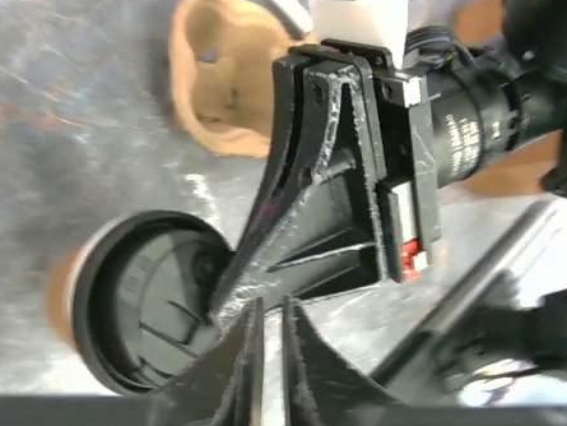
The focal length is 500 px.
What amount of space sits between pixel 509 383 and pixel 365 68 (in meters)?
0.57

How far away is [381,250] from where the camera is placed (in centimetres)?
21.9

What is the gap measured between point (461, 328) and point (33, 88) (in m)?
0.48

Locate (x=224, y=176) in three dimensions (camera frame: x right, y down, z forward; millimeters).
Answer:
(-44, -26, 374)

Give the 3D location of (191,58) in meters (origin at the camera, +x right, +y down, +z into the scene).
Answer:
(-0.056, -0.094, 0.312)

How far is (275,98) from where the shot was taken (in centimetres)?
22.5

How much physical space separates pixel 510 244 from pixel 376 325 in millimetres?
297

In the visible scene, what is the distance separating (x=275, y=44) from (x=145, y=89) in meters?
0.10

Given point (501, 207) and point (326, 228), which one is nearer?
point (326, 228)

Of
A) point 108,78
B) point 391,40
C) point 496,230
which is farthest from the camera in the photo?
point 496,230

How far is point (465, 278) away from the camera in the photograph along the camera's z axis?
0.59m

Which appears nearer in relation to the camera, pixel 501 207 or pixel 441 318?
pixel 441 318

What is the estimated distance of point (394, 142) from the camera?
0.20 metres

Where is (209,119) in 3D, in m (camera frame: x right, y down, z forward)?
(-0.053, -0.067, 0.365)

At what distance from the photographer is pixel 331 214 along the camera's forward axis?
0.22 metres

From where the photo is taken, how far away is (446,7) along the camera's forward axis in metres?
0.61

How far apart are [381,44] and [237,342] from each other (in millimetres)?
134

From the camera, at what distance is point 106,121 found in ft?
1.05

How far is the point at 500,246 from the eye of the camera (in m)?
0.65

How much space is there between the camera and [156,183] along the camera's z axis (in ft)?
1.10

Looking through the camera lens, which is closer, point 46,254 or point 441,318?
point 46,254

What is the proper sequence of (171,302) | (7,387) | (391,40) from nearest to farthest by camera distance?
(391,40) < (171,302) < (7,387)

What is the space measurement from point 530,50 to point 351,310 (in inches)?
11.42
